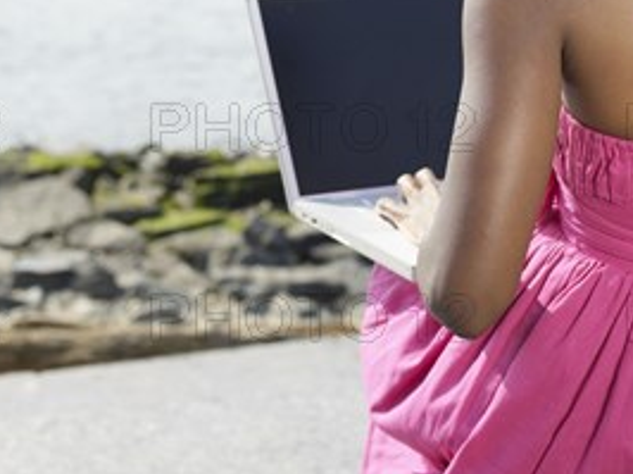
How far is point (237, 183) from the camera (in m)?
6.25
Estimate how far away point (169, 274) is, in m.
5.07
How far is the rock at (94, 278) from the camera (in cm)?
480.5
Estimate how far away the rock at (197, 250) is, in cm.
546.1
